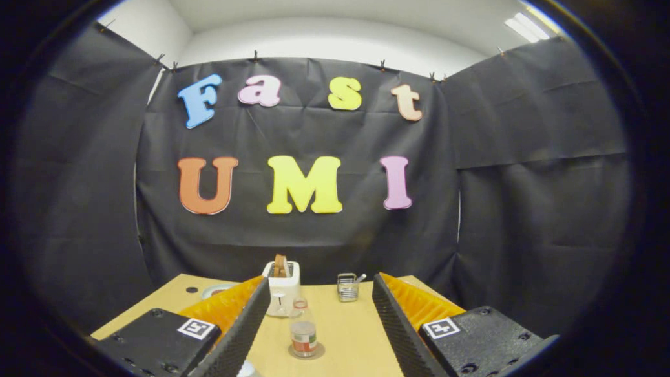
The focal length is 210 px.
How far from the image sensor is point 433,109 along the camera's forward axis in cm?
113.9

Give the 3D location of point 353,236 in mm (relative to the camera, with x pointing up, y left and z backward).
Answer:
(-259, -90, -966)

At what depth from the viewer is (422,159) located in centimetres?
107.8

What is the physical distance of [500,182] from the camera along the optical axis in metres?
0.83

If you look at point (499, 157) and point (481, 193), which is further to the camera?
point (481, 193)

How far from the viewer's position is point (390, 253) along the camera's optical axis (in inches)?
39.66

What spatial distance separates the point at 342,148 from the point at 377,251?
2.000ft

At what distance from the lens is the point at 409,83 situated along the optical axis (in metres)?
1.15

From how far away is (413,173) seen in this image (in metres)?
1.05

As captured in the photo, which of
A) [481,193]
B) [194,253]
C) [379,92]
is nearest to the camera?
[194,253]

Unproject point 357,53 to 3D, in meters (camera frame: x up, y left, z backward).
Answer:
(1.020, -0.166, -1.118)

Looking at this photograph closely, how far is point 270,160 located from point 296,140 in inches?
6.48

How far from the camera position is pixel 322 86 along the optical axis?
1036 millimetres

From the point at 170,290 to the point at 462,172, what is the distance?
1626 mm

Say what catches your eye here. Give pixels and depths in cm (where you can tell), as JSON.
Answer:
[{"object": "small metal basket", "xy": [347, 287], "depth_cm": 70.1}, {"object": "thin round coaster", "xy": [317, 352], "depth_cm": 39.3}, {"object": "round pale dish", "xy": [216, 290]}, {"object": "wooden table", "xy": [354, 368]}, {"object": "pale cup", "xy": [248, 375]}, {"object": "white toaster", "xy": [281, 291], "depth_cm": 56.0}]

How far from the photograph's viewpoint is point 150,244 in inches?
30.30

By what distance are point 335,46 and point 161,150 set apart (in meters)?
1.28

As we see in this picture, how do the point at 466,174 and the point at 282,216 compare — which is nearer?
the point at 282,216
